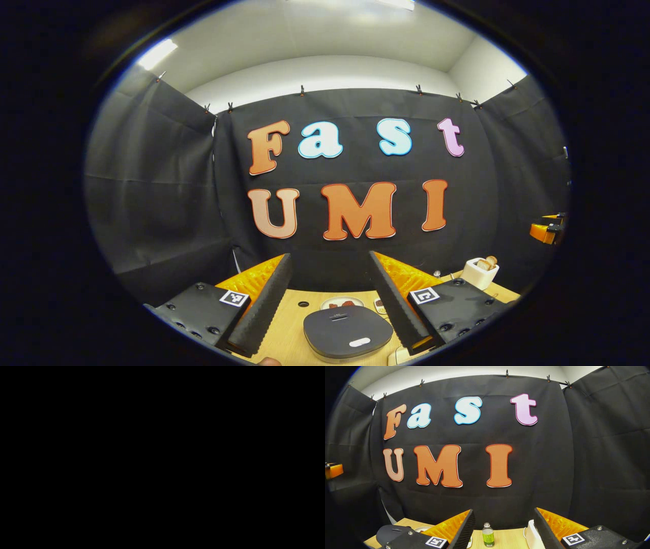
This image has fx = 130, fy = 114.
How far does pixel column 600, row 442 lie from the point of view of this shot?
48.6 cm.
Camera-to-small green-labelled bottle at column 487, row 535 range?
48.9 cm.
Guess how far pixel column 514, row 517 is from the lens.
74.2 cm.
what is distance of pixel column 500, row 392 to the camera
75.1 cm.
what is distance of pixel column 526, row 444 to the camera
74.3 cm.
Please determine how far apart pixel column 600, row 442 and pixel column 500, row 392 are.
77.0 cm.
